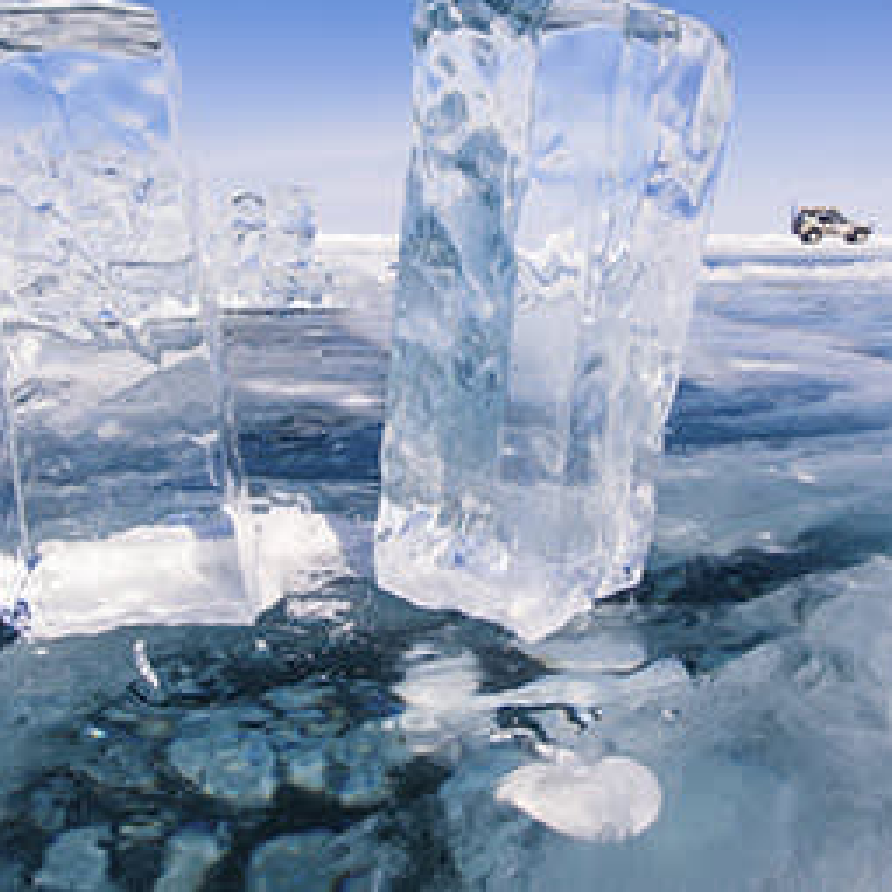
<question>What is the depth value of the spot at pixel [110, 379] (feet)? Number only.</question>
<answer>4.1</answer>
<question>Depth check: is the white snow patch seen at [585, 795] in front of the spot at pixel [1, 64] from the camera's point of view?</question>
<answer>yes</answer>
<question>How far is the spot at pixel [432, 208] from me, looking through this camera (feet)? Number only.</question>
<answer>4.3</answer>
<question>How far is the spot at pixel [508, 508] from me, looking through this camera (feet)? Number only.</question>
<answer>4.3</answer>
